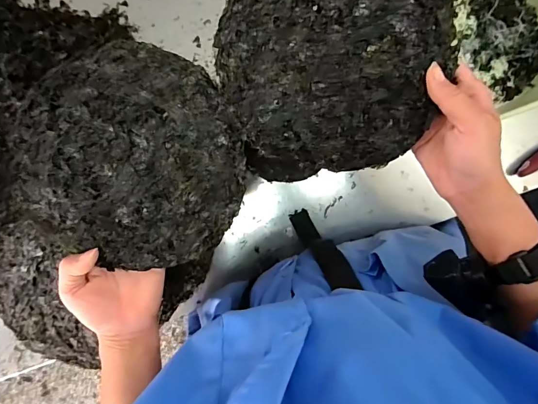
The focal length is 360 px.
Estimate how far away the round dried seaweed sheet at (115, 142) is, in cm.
32.3
